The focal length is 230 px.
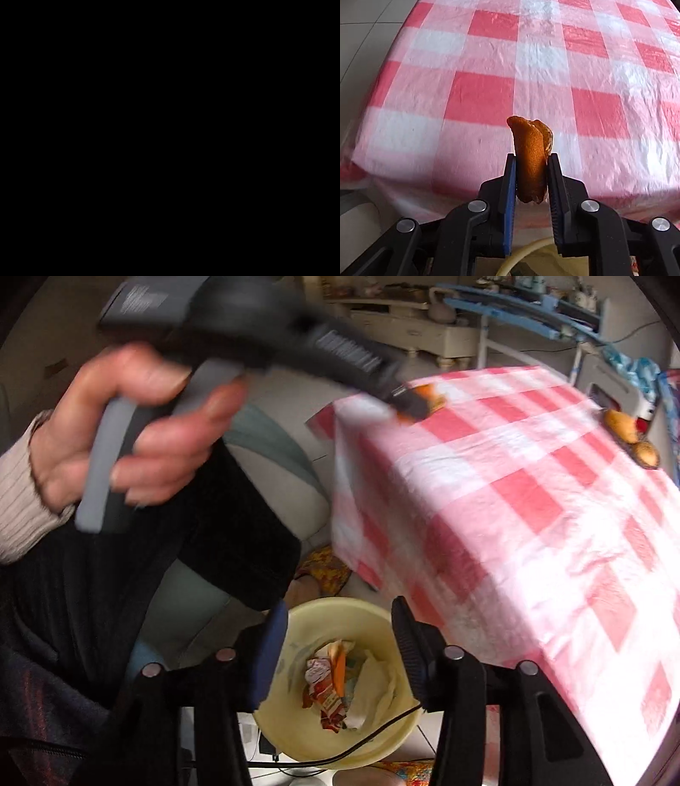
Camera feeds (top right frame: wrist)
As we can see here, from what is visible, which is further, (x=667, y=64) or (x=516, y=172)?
(x=667, y=64)

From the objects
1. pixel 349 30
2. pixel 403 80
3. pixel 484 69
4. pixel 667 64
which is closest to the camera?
pixel 403 80

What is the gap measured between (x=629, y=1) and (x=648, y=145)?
1.031 ft

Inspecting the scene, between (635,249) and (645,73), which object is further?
(645,73)

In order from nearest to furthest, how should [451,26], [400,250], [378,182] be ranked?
[400,250] < [378,182] < [451,26]

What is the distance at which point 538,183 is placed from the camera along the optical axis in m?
0.12

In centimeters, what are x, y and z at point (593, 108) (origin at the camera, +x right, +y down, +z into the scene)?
(8.1, -2.7, 21.6)

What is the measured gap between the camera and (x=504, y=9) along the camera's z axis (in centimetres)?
27.2

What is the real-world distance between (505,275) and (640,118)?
0.879 feet

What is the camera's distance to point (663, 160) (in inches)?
7.73

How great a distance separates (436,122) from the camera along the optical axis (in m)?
0.18

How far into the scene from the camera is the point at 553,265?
459mm

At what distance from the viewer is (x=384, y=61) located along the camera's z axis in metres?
0.21

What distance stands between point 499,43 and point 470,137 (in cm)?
11.6

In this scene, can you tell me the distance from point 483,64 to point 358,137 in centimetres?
13.8

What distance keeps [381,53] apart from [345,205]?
0.64 metres

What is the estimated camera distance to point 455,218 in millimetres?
76

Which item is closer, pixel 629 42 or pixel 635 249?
pixel 635 249

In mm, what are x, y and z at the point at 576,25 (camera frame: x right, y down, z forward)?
(87, -147, 276)

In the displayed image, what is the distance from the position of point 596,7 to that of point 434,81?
27.7 cm

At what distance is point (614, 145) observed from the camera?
19.9 centimetres

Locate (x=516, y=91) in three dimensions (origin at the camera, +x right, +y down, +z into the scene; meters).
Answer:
(0.006, -0.043, 0.212)

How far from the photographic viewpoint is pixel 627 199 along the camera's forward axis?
0.606ft
